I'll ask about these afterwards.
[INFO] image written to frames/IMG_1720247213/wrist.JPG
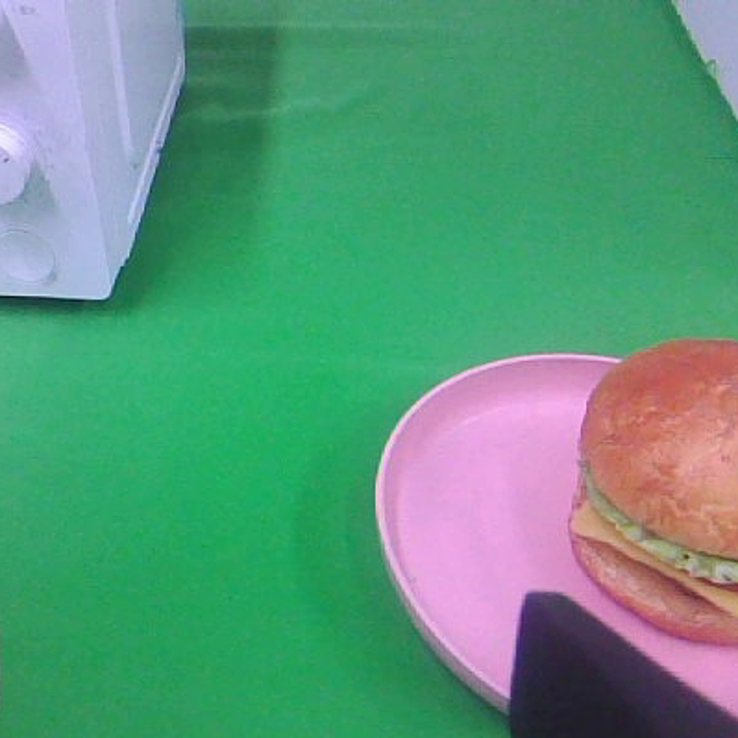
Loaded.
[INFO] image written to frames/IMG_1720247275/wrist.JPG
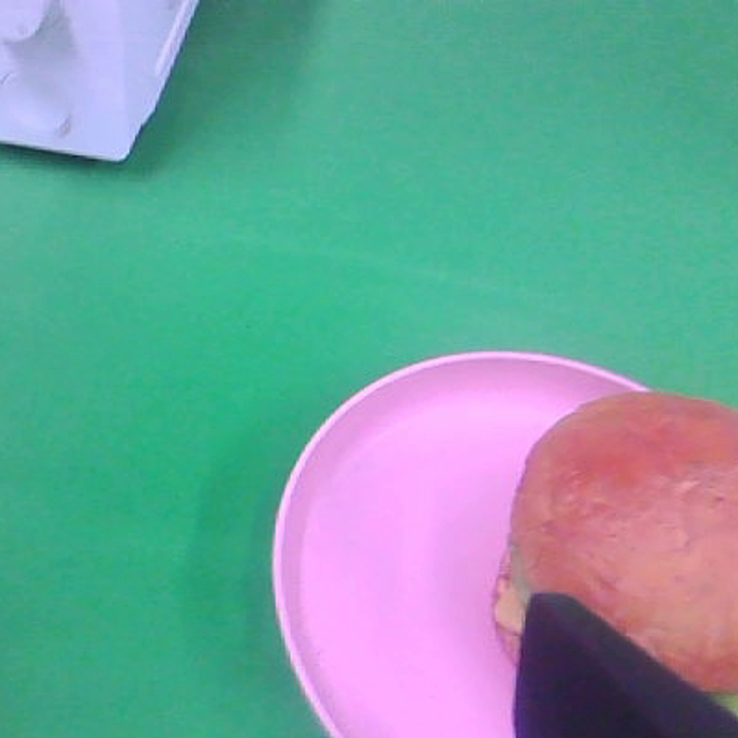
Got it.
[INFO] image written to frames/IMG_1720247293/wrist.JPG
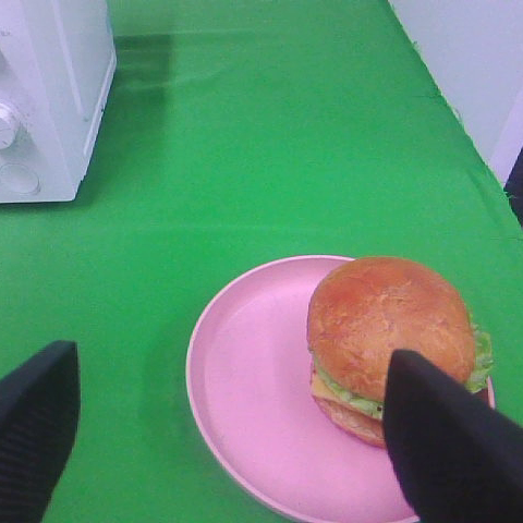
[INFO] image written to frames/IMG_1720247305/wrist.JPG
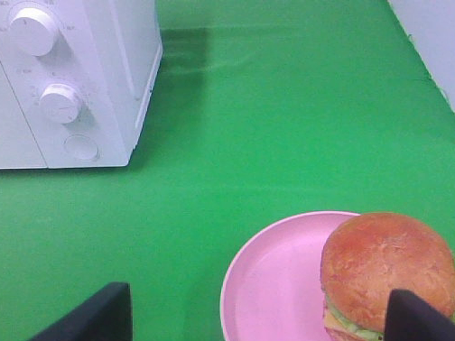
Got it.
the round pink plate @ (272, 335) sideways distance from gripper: 0.012 m right
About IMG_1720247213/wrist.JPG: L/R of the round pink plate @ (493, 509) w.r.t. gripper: right
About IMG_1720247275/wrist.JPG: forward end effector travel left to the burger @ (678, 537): 0.148 m
